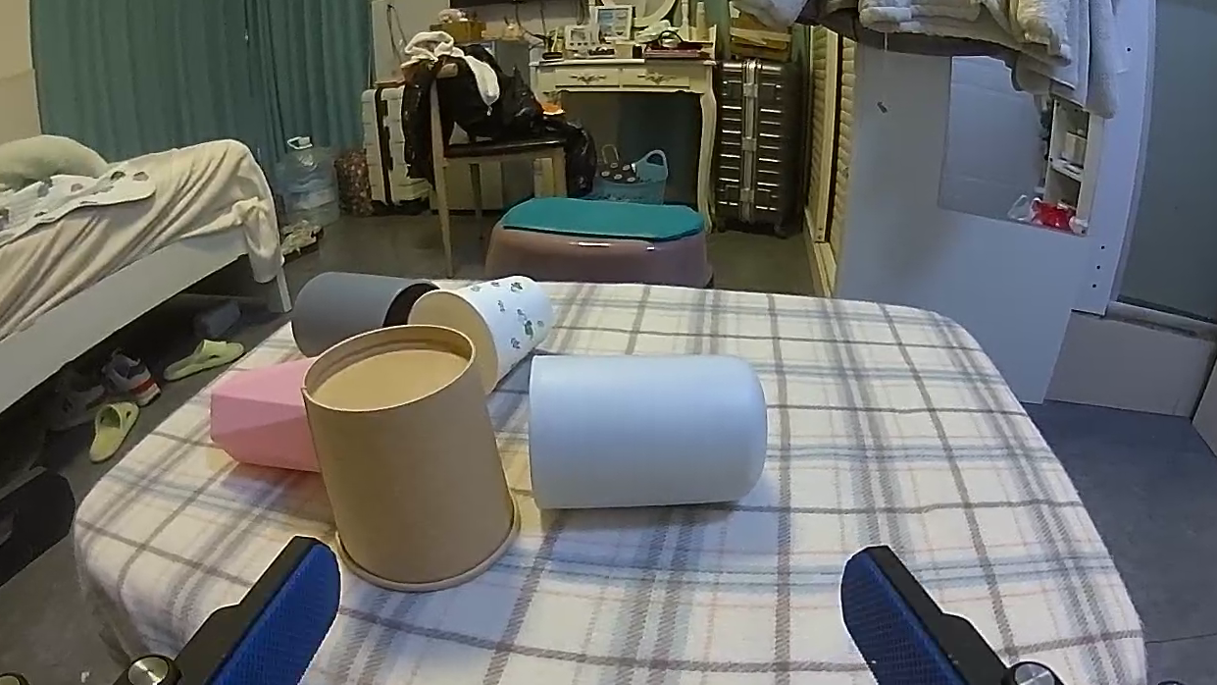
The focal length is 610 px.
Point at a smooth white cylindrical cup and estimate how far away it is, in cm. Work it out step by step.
Pixel: (623, 431)
Edge pixels: (529, 431), (766, 431)
Size in the image = 766 - 529 = 237 px
True size ≈ 10.1 cm
Depth = focal length · true size / size in the image = 610 · 10.1 / 237 = 26.0 cm
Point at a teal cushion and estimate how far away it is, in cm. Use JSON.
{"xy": [590, 218], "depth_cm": 90.6}
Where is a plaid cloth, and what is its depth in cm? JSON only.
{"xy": [650, 683], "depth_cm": 19.8}
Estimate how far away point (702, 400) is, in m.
0.254
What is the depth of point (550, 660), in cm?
20.9
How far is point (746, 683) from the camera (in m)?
0.194
